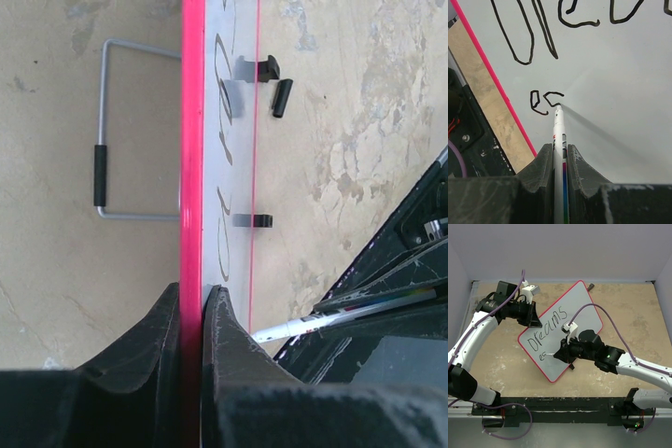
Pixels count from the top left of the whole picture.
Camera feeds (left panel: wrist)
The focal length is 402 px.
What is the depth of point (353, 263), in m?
0.51
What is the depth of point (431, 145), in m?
0.57
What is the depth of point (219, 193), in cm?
14.7
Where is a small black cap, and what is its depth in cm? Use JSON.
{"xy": [280, 98], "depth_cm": 42.7}
